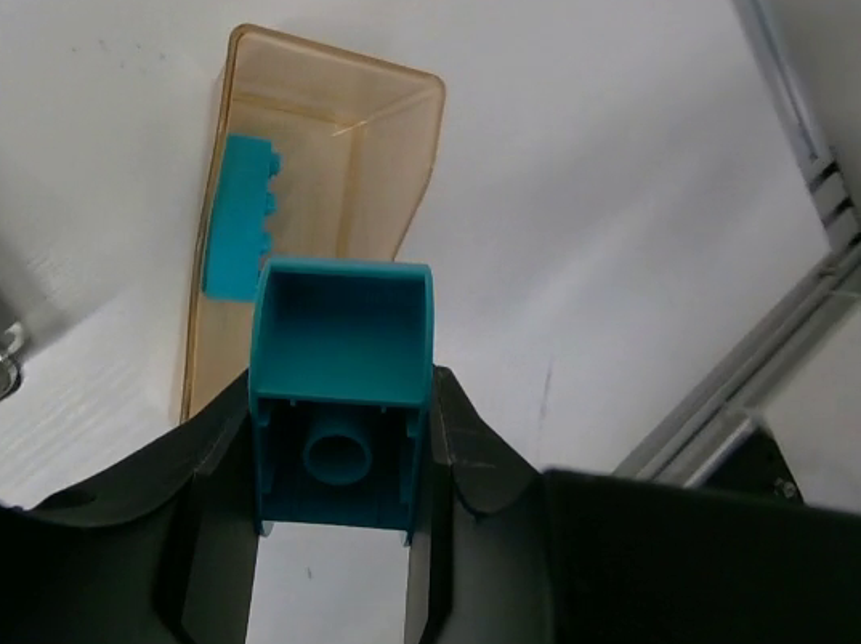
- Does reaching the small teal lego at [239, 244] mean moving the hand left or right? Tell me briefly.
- Confirmed: left.
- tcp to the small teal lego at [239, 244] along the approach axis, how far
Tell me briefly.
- Approximately 0.092 m.
